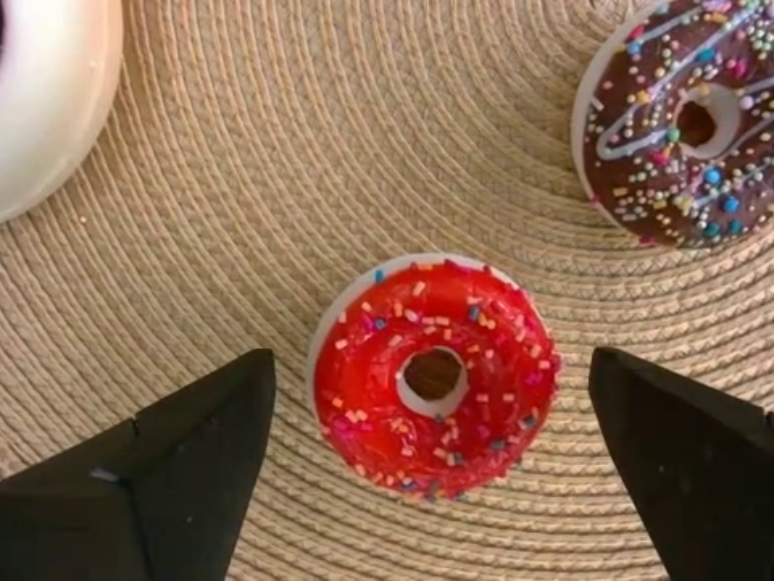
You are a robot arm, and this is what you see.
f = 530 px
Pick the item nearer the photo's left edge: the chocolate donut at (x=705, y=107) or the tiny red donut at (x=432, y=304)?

the tiny red donut

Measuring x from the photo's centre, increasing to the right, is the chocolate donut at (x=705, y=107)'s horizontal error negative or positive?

positive

